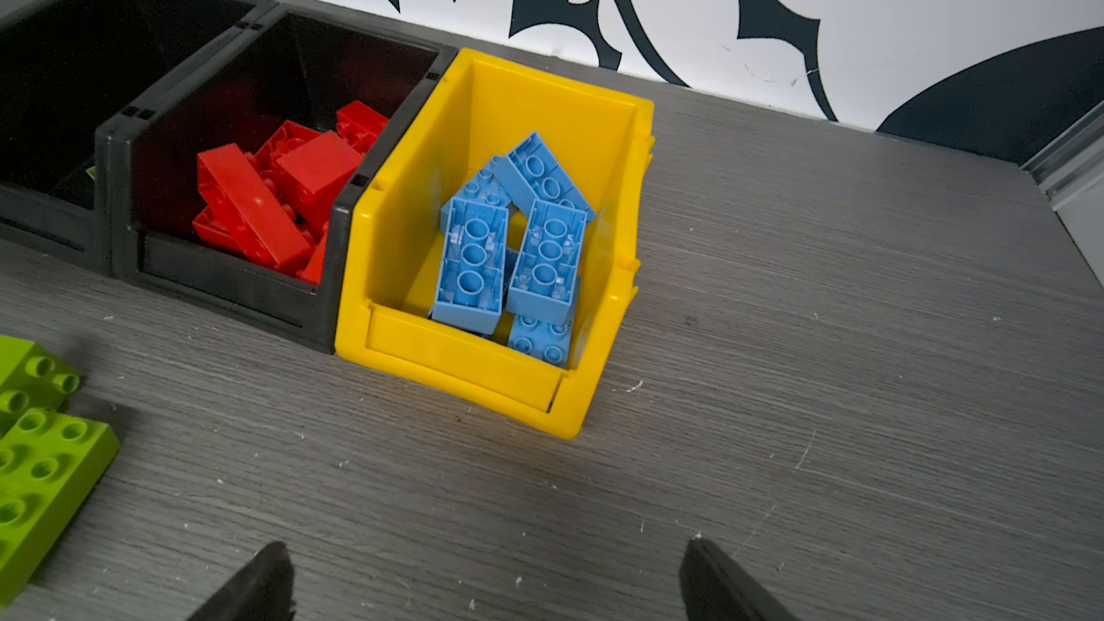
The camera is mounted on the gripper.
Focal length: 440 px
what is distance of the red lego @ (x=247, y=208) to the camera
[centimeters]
I'd say 22.0 centimeters.
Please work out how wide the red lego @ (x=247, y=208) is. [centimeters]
Somewhere near 3.2 centimeters.
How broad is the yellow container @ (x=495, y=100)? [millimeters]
123 millimeters or so.
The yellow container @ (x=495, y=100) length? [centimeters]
Maybe 18.1 centimeters.
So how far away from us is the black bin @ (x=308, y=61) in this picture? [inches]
11.6 inches, roughly.
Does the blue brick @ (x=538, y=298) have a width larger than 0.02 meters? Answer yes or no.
yes
